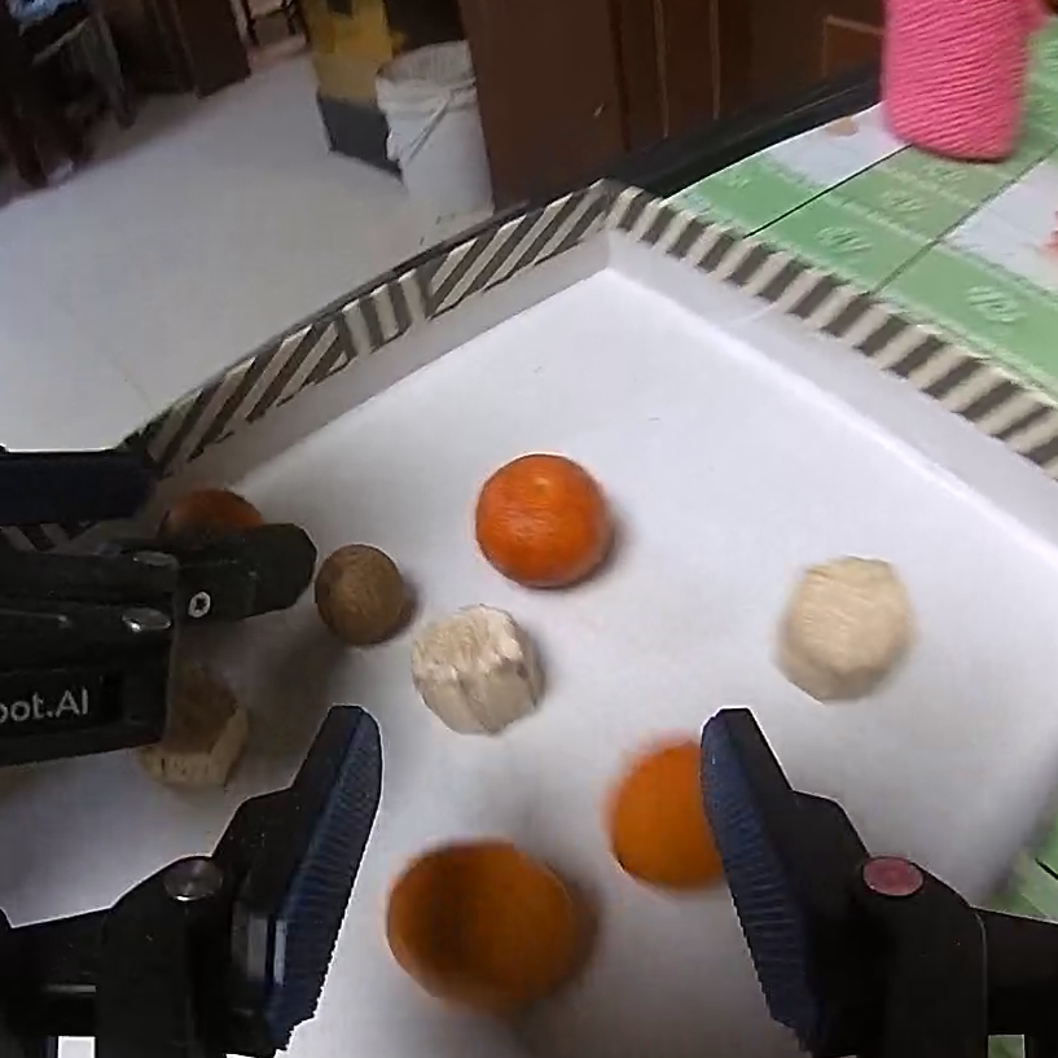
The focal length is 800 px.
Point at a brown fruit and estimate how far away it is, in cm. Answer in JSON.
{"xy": [359, 591], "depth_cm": 18.3}
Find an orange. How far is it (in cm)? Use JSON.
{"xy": [547, 526], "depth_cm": 18.3}
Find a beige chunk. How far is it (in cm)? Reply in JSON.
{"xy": [848, 626], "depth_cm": 15.9}
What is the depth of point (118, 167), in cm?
257.2
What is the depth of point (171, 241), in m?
2.013
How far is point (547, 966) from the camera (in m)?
0.122
